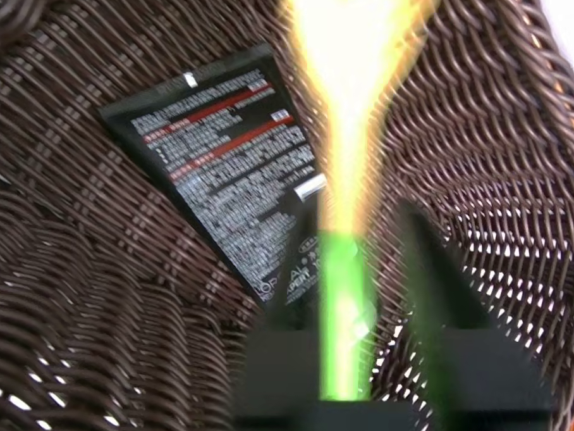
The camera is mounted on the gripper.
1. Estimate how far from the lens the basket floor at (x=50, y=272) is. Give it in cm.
Maybe 14.0 centimeters.
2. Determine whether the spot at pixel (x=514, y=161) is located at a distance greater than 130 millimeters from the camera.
yes
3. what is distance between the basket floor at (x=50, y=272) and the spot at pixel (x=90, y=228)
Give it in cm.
It's about 3.3 centimeters.
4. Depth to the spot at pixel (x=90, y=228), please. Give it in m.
Around 0.169 meters.
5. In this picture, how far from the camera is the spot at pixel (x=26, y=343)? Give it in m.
Somewhere near 0.110 meters.
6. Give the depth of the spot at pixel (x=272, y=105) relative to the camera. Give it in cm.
It's roughly 17.7 centimeters from the lens.
